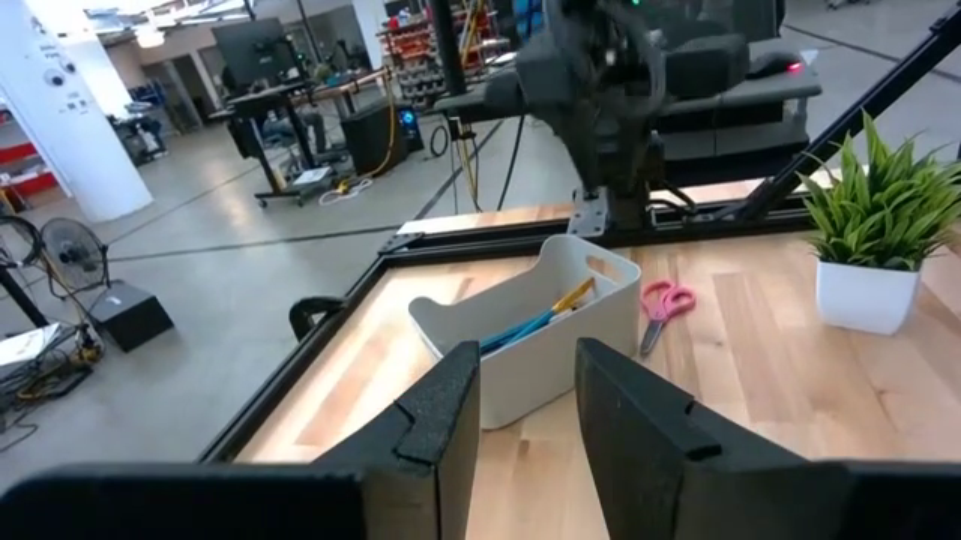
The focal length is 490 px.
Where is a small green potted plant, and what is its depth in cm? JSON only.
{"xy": [886, 210], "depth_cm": 36.2}
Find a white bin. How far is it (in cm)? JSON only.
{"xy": [529, 368], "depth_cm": 39.3}
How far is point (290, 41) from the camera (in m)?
4.36
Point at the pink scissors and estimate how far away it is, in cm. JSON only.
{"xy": [668, 299], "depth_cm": 52.0}
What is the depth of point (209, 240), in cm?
447.8
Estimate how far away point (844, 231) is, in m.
0.38
